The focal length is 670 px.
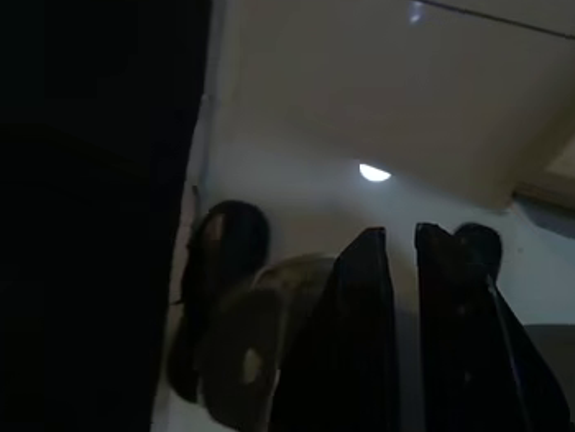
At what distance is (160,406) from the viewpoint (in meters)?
0.635

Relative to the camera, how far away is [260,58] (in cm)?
59.4

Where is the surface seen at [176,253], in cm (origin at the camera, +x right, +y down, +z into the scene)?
(-9.5, 3.2, 60.7)

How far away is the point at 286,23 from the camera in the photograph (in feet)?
1.945

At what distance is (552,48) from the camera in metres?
0.637

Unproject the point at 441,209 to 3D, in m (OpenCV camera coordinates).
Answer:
(0.153, -0.007, 0.651)

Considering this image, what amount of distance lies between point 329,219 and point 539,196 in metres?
0.205

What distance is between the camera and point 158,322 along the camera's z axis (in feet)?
2.015

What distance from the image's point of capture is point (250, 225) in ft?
2.002

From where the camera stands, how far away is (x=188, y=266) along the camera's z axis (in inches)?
24.05

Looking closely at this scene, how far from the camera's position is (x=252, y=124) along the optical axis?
23.75 inches

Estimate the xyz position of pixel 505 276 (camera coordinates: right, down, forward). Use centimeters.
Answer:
(22.8, 6.3, 68.3)

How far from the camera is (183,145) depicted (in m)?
0.589
